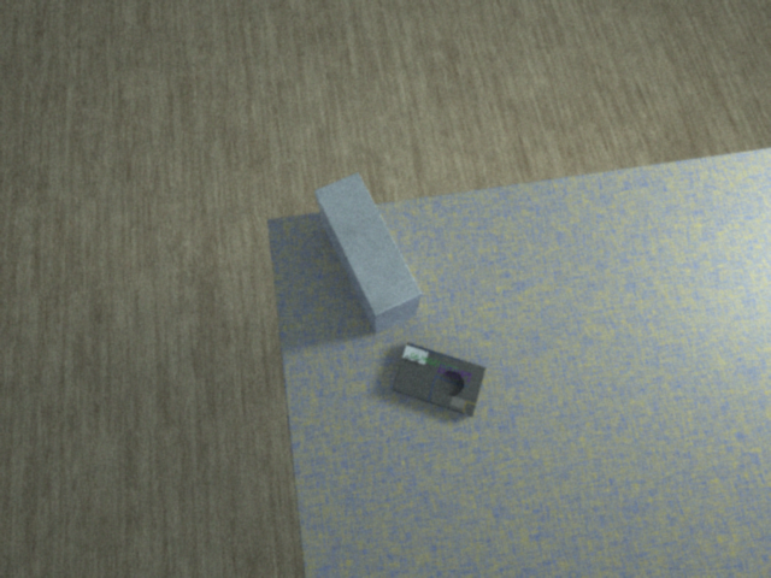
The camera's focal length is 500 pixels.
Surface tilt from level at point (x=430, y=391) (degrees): 0
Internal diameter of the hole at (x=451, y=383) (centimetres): 2.9
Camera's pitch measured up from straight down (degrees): 17
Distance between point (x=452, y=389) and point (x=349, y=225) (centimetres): 22.1
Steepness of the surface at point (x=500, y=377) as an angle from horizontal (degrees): 0
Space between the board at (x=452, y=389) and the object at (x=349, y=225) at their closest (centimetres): 2.6
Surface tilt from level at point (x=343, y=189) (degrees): 0
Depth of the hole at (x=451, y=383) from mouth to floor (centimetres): 0.6
